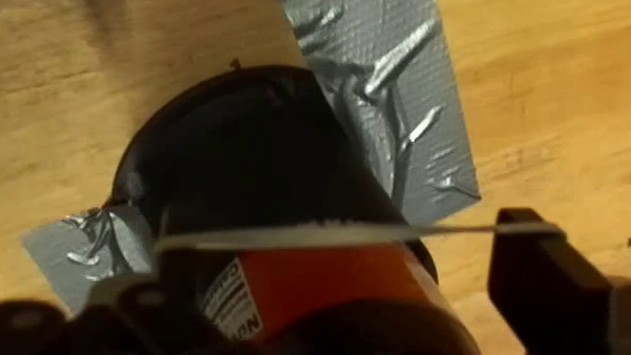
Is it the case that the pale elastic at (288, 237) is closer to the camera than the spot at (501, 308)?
no
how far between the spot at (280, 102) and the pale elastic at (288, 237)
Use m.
0.065m
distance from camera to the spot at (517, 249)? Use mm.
160mm
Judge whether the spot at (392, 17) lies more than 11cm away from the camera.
yes
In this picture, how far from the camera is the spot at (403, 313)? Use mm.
195mm
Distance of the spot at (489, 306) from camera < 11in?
no
